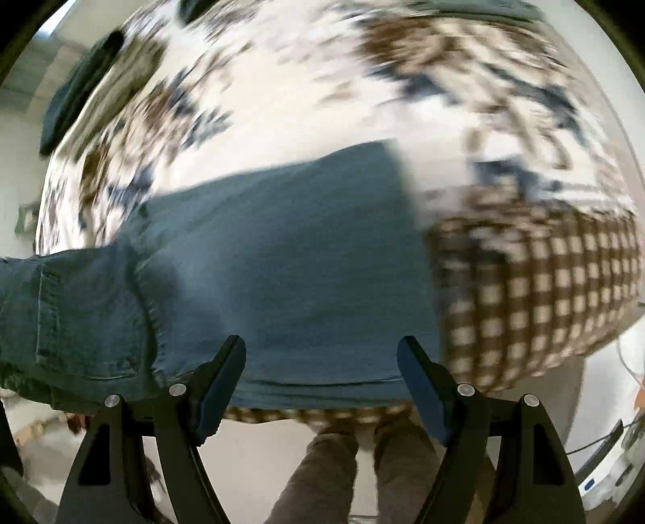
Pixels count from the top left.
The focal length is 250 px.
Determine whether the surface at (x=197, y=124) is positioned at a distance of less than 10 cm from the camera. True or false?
False
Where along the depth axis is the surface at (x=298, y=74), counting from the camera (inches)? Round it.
9 in
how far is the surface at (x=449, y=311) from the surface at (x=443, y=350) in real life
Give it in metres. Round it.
0.04 m
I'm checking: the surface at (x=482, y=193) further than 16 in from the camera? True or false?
False
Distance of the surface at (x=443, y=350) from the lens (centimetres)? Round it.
19 cm
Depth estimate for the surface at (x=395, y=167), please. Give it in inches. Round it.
8 in
